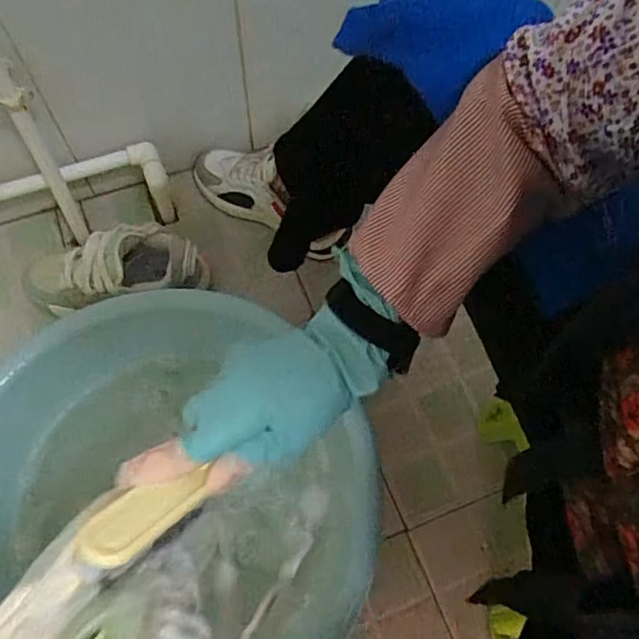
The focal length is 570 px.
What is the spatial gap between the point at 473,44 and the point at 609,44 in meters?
0.176

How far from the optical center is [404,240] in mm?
370

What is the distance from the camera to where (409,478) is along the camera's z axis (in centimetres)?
71.4

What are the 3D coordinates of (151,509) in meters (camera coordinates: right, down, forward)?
(-0.100, 0.114, 0.341)

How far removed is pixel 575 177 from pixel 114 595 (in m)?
0.357

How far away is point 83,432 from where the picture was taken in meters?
0.671

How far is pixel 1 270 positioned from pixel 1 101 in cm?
26.9

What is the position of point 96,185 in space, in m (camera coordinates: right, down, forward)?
(-0.319, -0.191, 0.816)

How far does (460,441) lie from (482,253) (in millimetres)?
431

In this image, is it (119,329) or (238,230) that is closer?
(119,329)

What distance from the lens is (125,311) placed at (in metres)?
0.623

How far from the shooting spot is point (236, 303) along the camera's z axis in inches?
24.85

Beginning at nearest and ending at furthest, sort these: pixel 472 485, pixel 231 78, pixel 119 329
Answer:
1. pixel 119 329
2. pixel 472 485
3. pixel 231 78

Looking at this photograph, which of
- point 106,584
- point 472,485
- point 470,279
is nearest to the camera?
point 106,584

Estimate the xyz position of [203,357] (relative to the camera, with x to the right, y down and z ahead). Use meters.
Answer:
(-0.141, 0.046, 0.695)

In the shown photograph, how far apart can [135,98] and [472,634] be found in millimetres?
796

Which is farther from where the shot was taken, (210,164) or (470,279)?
(210,164)

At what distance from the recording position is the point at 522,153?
1.108 feet

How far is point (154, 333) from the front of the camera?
0.653 metres

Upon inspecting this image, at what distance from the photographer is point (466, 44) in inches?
17.39

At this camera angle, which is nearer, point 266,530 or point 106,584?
point 106,584

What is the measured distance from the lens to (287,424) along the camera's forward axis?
37.0 cm

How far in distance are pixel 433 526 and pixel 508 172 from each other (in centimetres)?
48.6
